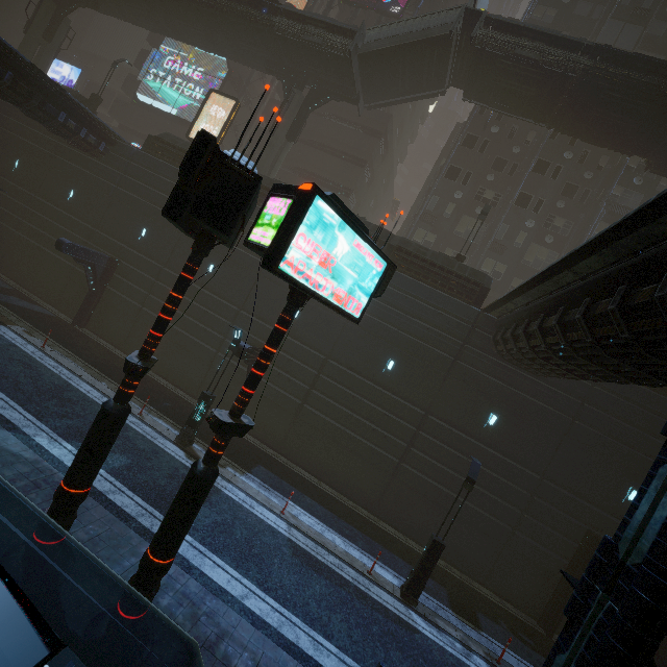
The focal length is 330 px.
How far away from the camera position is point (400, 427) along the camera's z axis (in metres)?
17.3

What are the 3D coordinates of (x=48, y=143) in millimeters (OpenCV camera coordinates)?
(-20085, -13402, 23500)

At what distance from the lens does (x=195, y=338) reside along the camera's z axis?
20109mm

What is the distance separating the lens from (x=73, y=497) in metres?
6.90

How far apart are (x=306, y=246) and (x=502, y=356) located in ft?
45.0

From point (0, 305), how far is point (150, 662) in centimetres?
2053

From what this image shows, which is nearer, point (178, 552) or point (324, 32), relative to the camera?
point (178, 552)

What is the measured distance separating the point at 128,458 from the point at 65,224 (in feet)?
63.2

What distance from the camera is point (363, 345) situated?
1825cm

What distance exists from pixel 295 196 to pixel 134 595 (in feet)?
25.9

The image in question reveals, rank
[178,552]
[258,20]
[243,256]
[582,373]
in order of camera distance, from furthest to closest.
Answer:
[258,20] > [243,256] > [582,373] > [178,552]

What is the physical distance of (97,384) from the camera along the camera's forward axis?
616 inches

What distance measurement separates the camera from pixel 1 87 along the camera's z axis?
16641mm

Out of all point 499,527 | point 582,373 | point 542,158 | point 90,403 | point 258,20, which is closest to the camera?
point 582,373

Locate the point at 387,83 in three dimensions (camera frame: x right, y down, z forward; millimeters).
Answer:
(3734, -17366, 23203)

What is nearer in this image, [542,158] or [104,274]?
[104,274]

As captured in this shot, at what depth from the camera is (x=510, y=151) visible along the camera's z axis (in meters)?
28.6

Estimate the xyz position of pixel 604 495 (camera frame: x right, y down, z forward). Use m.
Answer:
(12.62, 7.54, 15.51)

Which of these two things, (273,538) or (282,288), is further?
(282,288)

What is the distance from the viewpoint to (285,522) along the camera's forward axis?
13.0 meters

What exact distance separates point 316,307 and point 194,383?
8.63 metres

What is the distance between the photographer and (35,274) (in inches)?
903

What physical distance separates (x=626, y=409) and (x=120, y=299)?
2835cm
